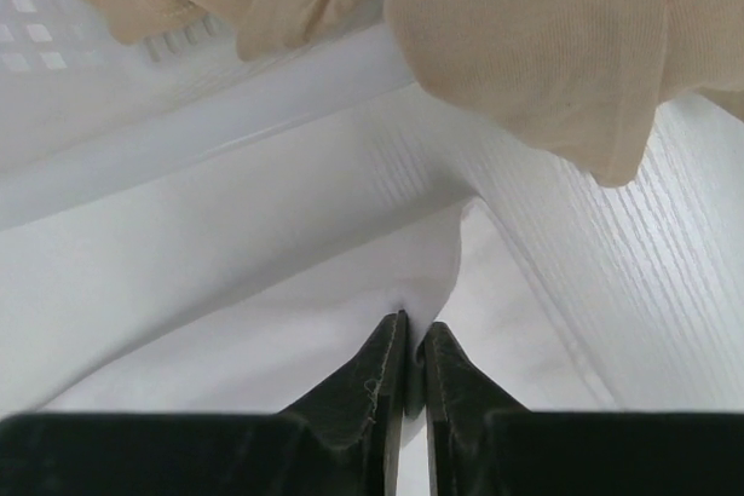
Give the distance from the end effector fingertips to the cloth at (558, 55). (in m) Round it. 0.08 m
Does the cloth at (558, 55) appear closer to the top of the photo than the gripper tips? yes
